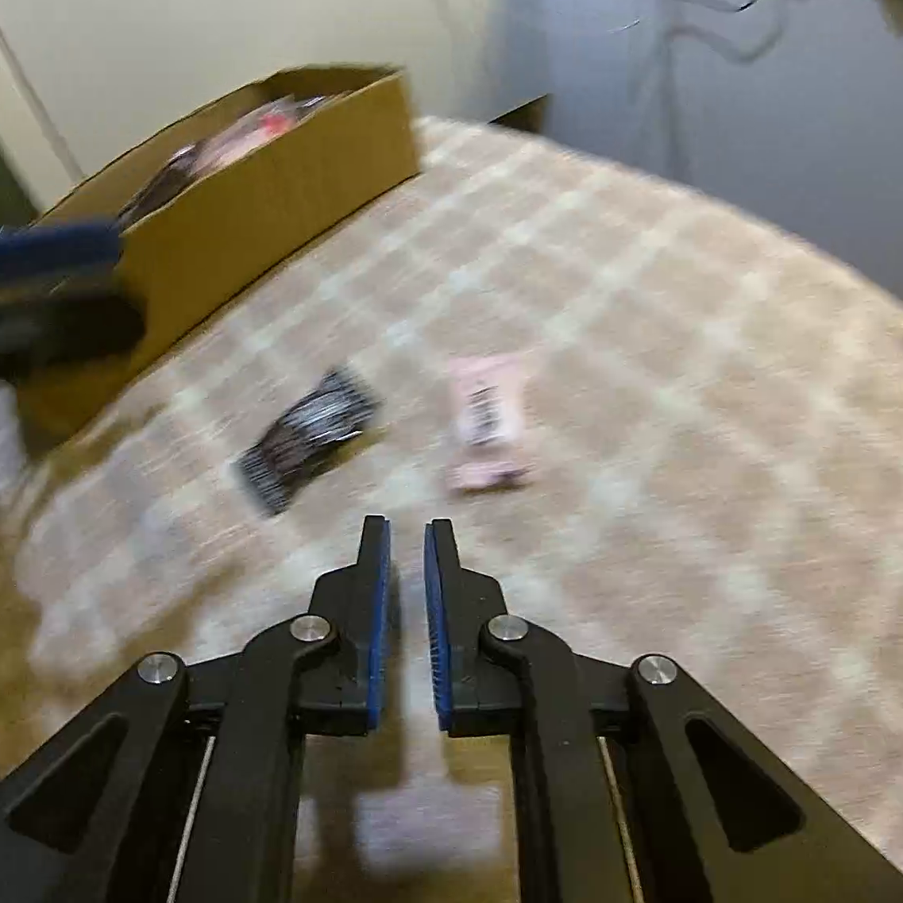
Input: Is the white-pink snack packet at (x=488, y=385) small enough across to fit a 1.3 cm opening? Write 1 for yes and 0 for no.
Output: 0
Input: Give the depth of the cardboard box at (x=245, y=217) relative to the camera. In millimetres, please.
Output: 209 mm.
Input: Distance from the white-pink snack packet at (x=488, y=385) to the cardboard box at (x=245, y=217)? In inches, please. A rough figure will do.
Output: 5 in.
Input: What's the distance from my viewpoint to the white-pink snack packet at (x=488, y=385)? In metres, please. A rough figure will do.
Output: 0.16 m.
